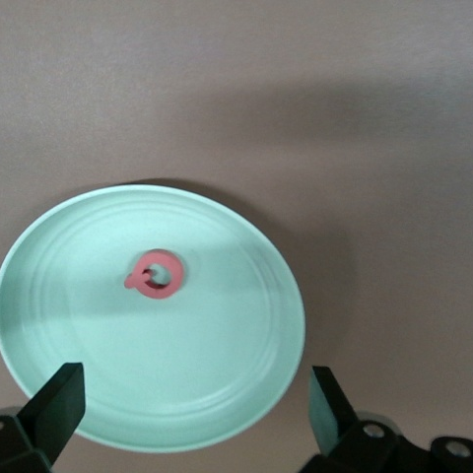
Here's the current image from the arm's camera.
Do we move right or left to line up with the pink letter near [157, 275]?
left
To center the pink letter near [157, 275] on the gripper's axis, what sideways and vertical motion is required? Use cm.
left: 3.3 centimeters; up: 3.1 centimeters
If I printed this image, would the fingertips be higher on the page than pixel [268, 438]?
yes
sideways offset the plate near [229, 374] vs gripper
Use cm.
right: 1.5 centimeters
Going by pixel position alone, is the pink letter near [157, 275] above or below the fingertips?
above
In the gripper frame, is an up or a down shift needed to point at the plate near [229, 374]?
down
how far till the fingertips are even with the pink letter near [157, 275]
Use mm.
92 millimeters
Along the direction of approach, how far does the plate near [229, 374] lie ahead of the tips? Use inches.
4.4 inches
